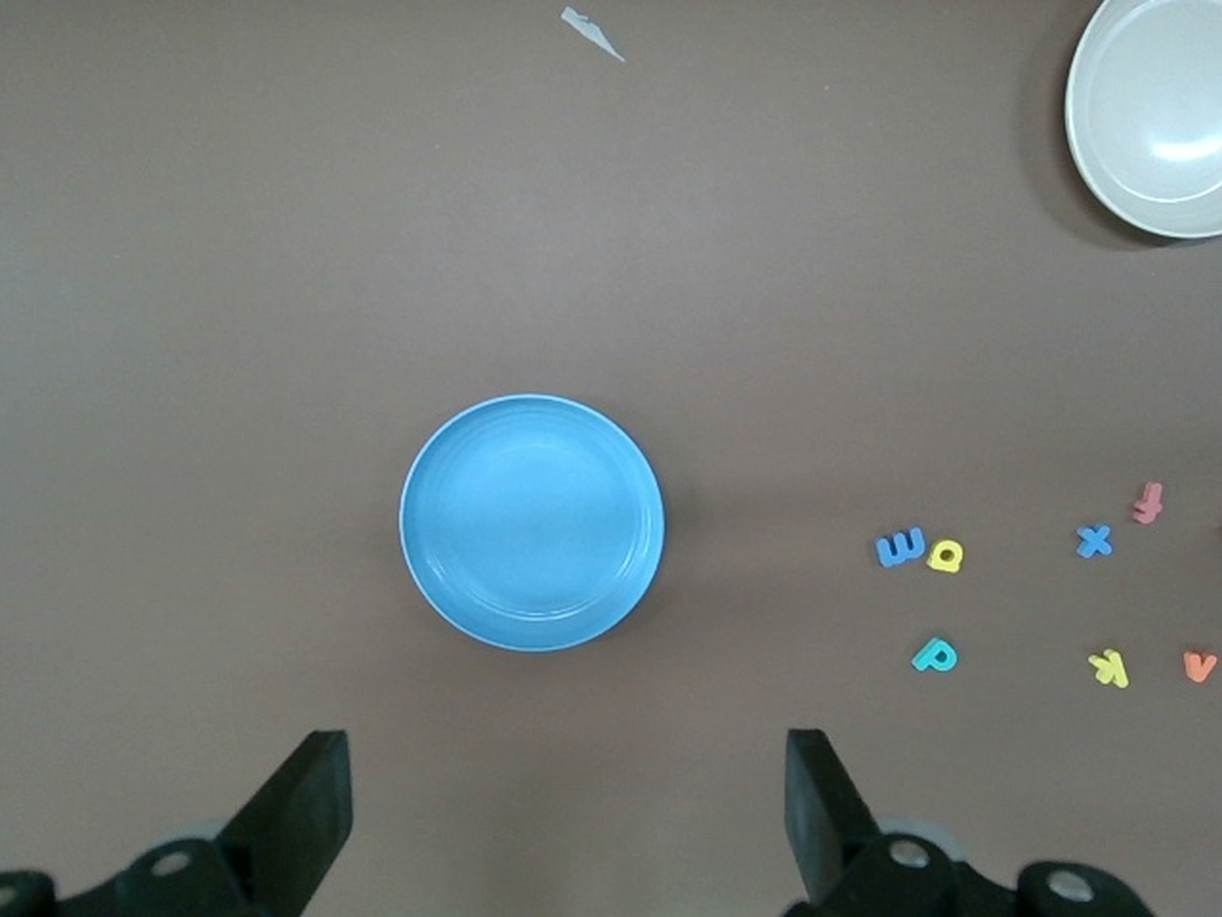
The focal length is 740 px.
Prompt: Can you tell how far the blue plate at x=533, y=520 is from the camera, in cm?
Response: 57.5cm.

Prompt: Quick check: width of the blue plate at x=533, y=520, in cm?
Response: 19.9cm.

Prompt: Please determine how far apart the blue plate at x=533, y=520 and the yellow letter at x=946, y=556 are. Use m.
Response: 0.331m.

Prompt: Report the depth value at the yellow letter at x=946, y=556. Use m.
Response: 0.593m.

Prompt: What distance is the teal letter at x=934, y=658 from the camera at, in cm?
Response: 60.3cm.

